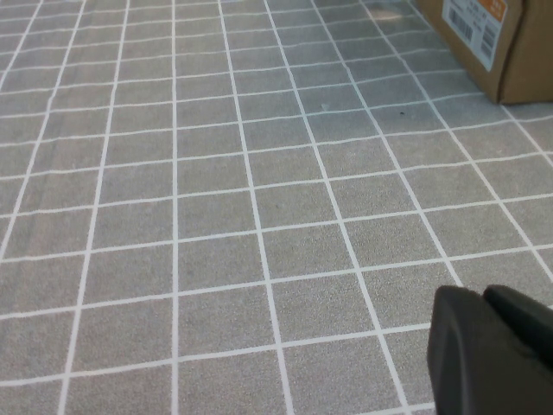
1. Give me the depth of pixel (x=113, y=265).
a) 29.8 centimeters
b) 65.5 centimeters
a) 29.8 centimeters
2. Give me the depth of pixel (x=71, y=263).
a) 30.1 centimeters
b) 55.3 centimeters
a) 30.1 centimeters
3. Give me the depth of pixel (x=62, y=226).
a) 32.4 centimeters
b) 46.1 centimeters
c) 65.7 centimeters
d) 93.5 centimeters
a) 32.4 centimeters
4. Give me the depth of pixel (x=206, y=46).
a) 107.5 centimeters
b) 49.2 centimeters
b) 49.2 centimeters
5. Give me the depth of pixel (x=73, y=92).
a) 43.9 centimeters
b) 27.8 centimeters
a) 43.9 centimeters
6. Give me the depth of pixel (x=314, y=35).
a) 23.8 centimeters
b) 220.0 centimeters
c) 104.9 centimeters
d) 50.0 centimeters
d) 50.0 centimeters
